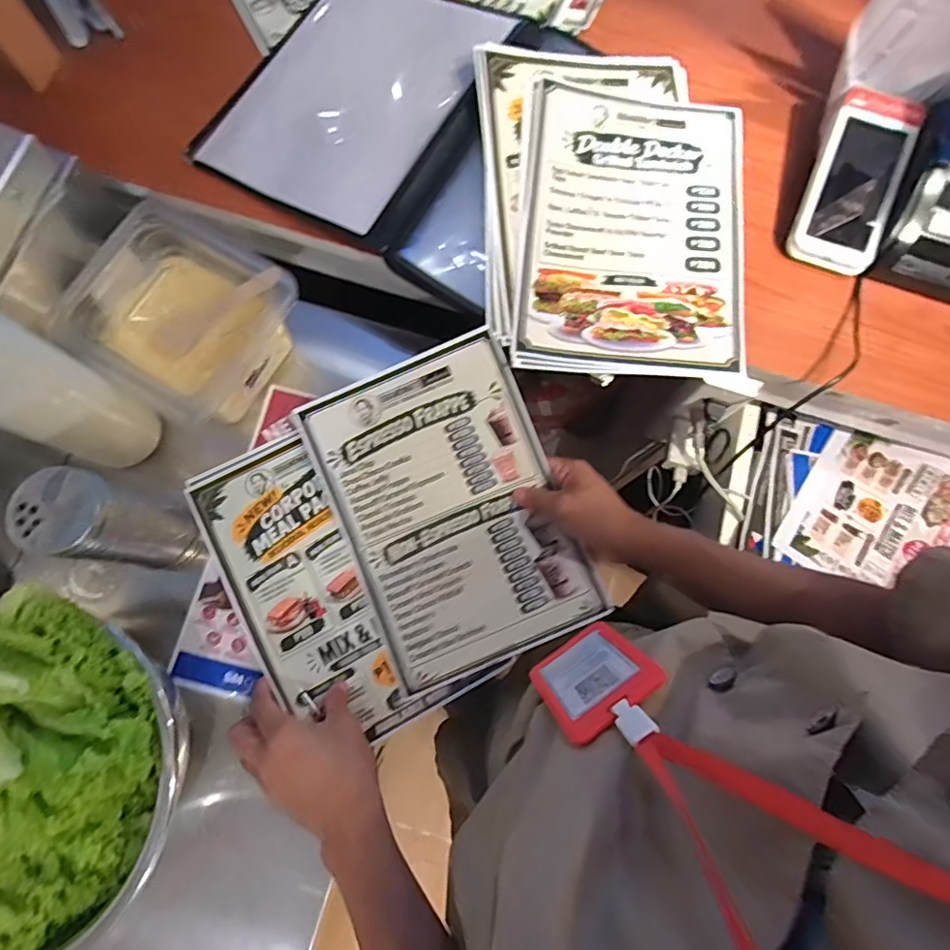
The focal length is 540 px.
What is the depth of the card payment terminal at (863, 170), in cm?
52.9
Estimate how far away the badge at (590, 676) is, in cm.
36.3
